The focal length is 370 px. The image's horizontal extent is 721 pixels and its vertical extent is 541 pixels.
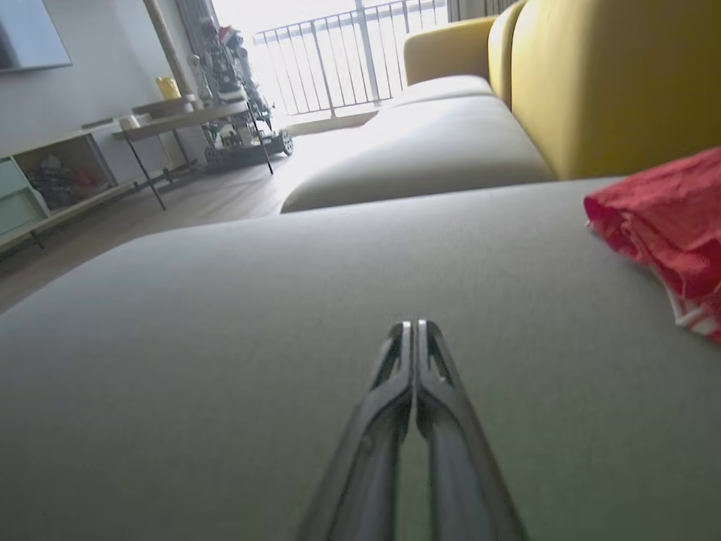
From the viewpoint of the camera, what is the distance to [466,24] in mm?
2527

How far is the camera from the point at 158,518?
212 millimetres

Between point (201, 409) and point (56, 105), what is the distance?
3.10 m

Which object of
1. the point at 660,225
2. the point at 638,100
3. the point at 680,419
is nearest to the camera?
the point at 680,419

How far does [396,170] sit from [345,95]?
11.940ft

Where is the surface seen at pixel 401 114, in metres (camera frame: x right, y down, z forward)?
(0.148, -0.545, 1.334)

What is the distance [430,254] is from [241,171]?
2.92 metres

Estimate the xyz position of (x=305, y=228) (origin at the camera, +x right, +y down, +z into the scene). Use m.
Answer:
(-0.066, -0.052, 0.478)

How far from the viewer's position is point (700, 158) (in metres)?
0.25

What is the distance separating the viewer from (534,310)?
0.25 m

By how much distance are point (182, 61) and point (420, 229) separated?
381.1 cm

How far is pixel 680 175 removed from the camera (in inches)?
9.80

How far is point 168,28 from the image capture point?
11.107 ft

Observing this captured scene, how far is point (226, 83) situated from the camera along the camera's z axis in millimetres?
2994

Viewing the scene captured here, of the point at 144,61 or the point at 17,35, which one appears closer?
the point at 17,35

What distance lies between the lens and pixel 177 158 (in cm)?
313.0

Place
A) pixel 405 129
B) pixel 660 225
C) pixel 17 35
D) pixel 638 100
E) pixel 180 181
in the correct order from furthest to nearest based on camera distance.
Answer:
pixel 180 181 > pixel 17 35 > pixel 405 129 > pixel 638 100 > pixel 660 225

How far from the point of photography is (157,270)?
0.47 m

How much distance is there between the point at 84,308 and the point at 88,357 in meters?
0.11

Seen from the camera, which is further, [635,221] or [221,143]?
[221,143]

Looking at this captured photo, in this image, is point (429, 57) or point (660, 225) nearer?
point (660, 225)

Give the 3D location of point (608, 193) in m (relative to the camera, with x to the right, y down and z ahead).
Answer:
(0.203, -0.064, 0.283)

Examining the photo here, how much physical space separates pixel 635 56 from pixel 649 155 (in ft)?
0.47
